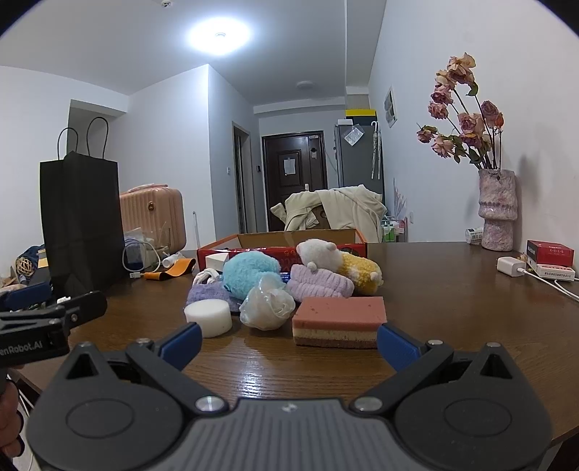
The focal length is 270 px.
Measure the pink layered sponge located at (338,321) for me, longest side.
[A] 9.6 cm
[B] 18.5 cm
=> A
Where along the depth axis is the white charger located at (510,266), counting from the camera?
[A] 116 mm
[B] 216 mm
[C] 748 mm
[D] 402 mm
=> D
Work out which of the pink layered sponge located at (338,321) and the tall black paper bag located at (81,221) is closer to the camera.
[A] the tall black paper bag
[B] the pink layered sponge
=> B
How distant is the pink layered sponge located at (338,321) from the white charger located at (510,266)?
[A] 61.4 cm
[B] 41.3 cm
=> B
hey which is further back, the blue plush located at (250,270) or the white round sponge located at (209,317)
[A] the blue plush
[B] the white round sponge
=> A
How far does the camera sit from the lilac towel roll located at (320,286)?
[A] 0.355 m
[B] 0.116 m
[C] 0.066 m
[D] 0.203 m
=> A
